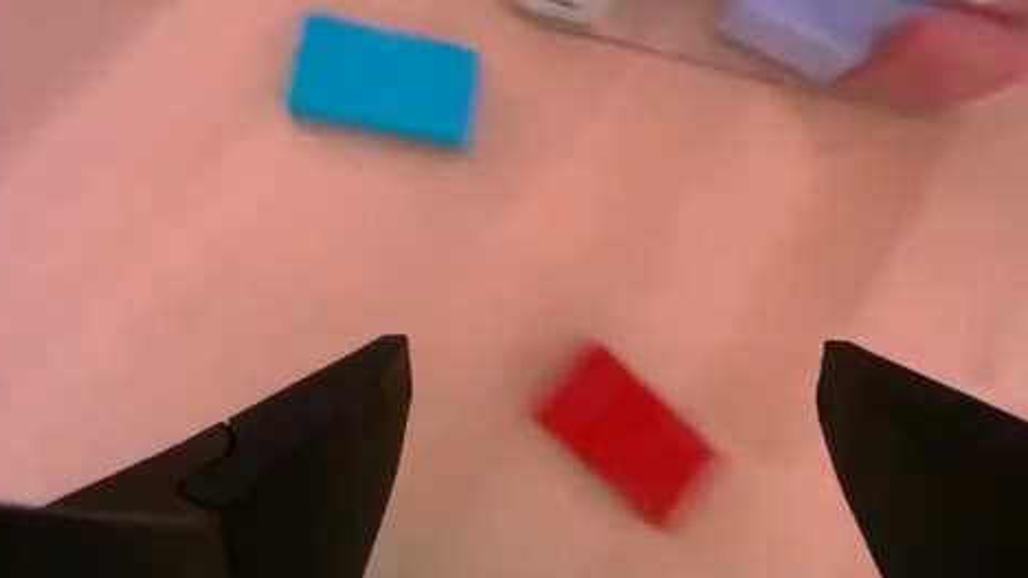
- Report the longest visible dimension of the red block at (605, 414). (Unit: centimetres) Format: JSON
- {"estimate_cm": 5.8}
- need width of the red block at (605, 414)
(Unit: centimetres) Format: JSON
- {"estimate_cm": 3.3}
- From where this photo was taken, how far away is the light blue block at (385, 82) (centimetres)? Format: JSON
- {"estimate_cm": 25.0}
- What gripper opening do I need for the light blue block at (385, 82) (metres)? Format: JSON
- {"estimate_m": 0.037}
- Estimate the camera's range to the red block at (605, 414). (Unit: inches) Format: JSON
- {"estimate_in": 9.7}
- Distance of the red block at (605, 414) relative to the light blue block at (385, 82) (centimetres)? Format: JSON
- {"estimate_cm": 13.9}
